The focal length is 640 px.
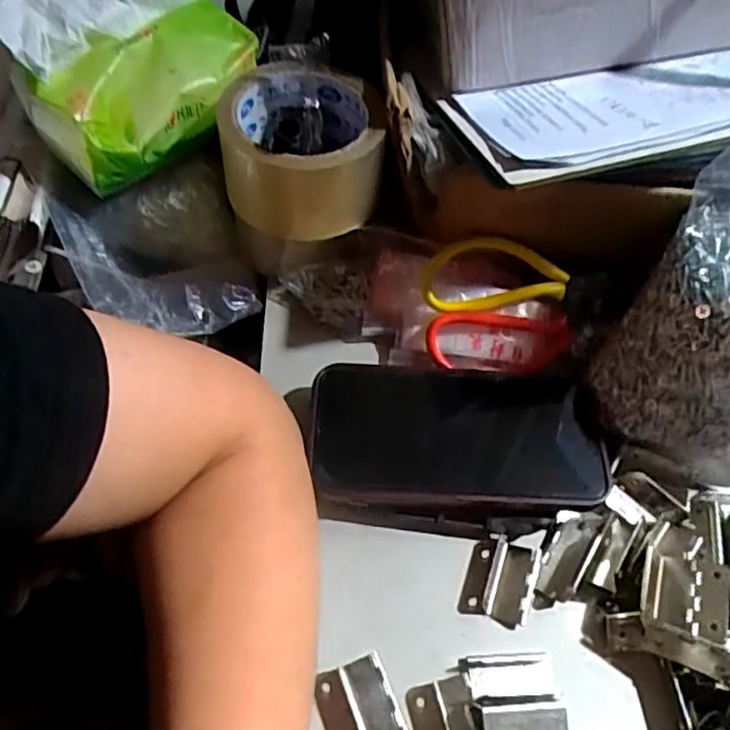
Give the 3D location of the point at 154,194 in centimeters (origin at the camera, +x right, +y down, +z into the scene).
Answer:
(-13.4, -10.9, 40.9)

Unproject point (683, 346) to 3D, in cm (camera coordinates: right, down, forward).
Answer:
(16.3, -1.0, 32.8)

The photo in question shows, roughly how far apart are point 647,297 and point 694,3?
16.2cm

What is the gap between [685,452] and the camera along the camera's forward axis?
0.36 m

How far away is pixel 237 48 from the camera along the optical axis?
1.260 feet

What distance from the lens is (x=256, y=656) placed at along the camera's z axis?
0.846 ft

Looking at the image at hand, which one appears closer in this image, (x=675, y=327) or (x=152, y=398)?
(x=152, y=398)

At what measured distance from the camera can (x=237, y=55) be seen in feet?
1.23

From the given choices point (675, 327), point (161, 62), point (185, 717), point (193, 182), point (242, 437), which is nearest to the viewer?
point (185, 717)

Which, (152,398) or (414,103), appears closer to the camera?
(152,398)

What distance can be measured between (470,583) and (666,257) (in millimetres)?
199

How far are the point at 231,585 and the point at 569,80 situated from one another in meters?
0.33

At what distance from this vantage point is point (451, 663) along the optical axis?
1.035 ft

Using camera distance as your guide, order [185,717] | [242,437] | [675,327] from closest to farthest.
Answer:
[185,717] < [242,437] < [675,327]

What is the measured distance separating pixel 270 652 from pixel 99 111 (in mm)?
298

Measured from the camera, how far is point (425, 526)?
347 mm

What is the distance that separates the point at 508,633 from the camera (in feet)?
1.07

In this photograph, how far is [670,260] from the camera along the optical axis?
331mm

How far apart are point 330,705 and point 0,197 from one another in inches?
13.54

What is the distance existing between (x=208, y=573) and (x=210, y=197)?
0.26 metres

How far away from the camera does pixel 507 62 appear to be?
1.306ft

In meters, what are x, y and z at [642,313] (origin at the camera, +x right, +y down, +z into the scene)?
(0.152, -0.028, 0.351)

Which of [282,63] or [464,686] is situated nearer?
[464,686]
